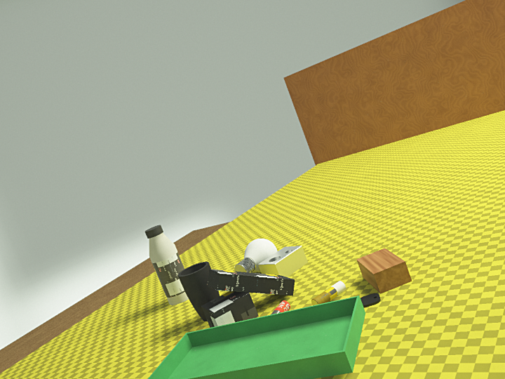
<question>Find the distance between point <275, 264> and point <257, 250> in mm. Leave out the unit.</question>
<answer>64</answer>
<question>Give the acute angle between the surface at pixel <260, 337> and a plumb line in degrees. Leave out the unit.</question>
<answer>90</answer>
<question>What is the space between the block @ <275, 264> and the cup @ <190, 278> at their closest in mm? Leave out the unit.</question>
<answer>89</answer>
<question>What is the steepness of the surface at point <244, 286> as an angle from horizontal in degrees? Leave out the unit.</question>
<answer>90</answer>
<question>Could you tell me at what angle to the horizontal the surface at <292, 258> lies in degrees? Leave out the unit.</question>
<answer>89</answer>
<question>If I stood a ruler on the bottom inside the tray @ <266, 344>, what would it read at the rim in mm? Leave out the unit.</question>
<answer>20</answer>
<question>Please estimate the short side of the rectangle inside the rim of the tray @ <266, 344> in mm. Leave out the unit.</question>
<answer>113</answer>
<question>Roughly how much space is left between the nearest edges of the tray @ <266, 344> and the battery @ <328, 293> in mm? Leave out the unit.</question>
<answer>34</answer>
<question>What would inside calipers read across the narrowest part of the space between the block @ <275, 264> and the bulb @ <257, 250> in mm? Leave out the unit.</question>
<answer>4</answer>
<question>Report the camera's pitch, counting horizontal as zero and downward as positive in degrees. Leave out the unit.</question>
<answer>8</answer>
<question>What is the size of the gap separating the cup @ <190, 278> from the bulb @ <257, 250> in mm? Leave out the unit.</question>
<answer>69</answer>
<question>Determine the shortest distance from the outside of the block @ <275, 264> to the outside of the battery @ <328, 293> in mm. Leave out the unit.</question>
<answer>141</answer>
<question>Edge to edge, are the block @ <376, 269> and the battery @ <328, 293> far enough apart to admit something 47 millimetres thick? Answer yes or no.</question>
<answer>No.</answer>
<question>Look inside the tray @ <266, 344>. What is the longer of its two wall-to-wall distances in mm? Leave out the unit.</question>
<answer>234</answer>
